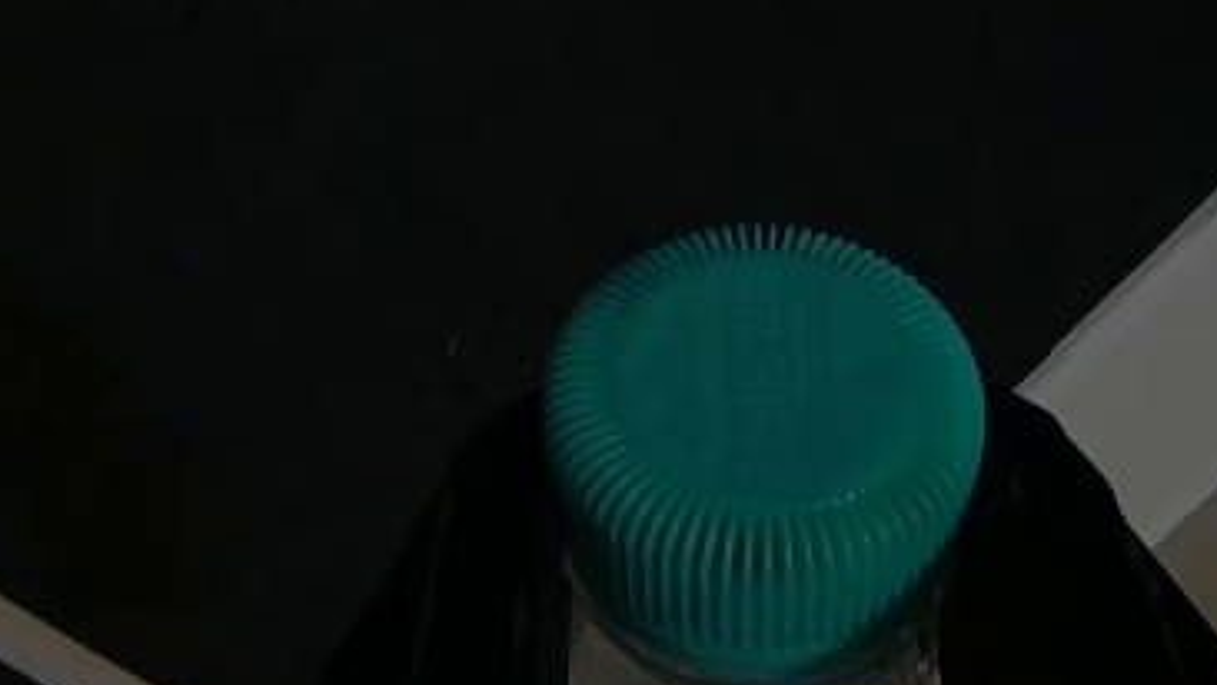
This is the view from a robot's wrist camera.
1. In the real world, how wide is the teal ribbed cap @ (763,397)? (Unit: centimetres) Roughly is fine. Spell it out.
three centimetres
